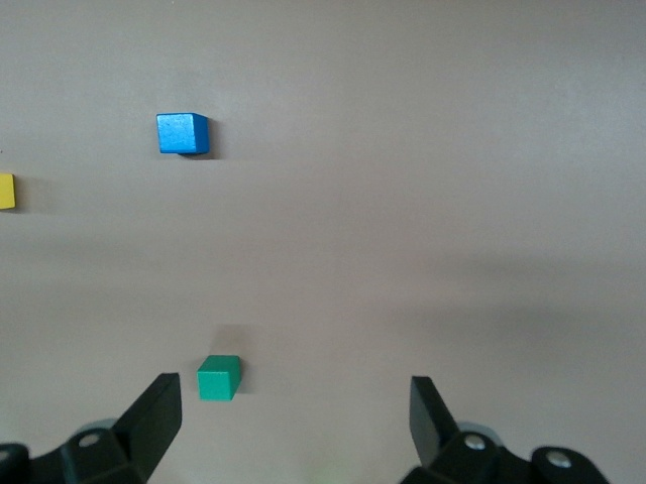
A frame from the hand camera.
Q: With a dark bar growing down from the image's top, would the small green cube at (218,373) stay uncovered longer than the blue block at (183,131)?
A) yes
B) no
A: A
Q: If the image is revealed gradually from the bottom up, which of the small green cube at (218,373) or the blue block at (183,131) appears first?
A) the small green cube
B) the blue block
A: A
